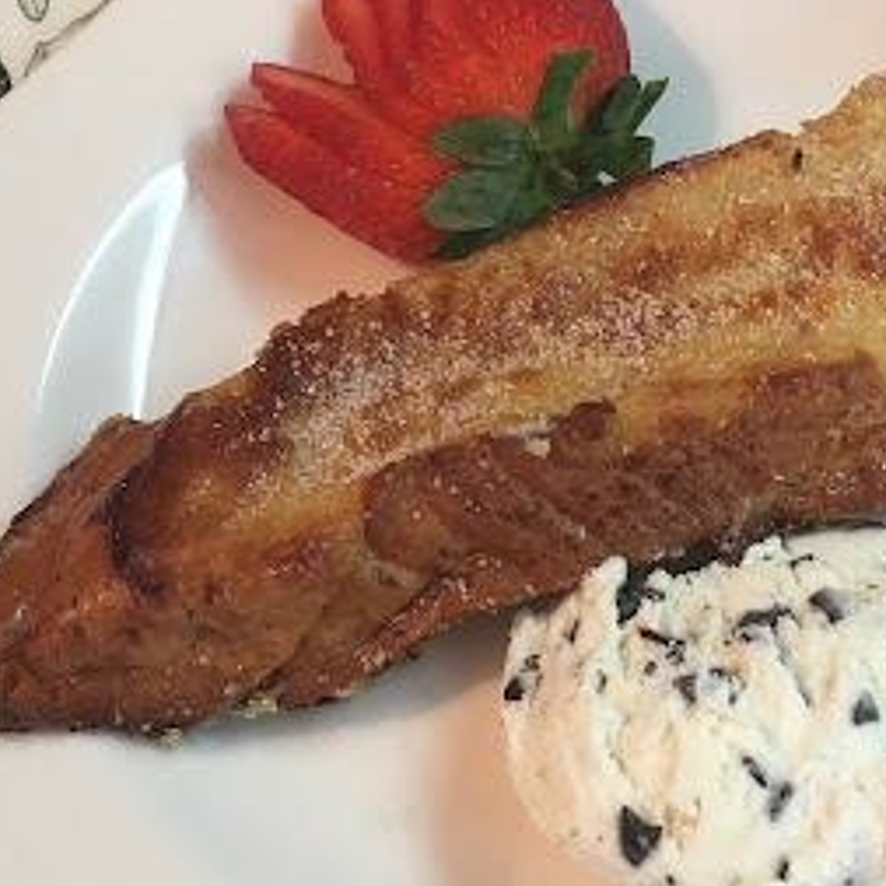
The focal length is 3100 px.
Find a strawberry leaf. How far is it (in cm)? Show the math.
Position in the image: (537, 155)
Opposite edges: (428, 218), (663, 85)
Apparent span = √((663 - 428)² + (218 - 85)²) = 270 px
True span ≈ 3.8 cm
Distance = focal length × true span / apparent span = 3100 × 3.8 / 270 = 43.6 cm
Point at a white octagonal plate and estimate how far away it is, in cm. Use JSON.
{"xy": [397, 810], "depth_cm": 40.7}
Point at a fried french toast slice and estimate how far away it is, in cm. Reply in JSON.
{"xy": [607, 393], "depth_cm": 41.0}
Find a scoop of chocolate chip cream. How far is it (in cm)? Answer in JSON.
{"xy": [775, 723], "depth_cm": 38.1}
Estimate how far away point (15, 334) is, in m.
0.437
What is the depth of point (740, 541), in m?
0.409
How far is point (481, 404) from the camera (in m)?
0.410
